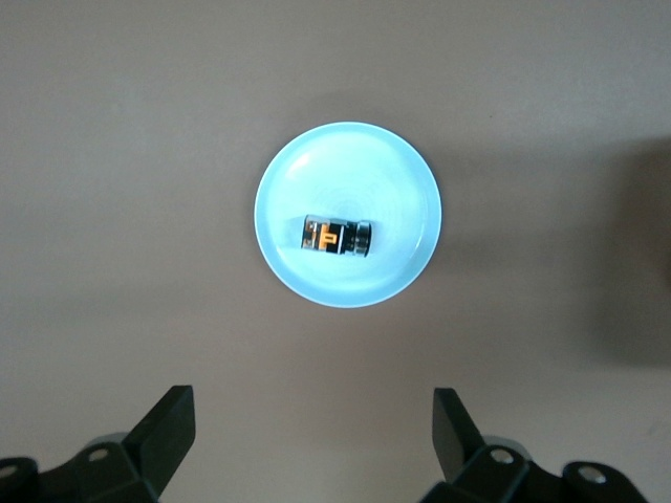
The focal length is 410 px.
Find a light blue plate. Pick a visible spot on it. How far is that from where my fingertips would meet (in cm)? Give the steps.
Where the fingertips would meet: pixel (313, 409), depth ≈ 16.4 cm
Light blue plate: pixel (352, 172), depth ≈ 40.3 cm
Ahead = object depth - fingertip depth = 40.3 - 16.4 = 23.9 cm
Right of the fingertips ≈ 2.4 cm
Down from the fingertips ≈ -14.5 cm
Distance = √(ahead² + right² + down²) = √(23.9² + 2.4² + (-14.5)²) = 28.1 cm
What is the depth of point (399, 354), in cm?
45.8
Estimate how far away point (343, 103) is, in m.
0.394
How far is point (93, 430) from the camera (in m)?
0.483
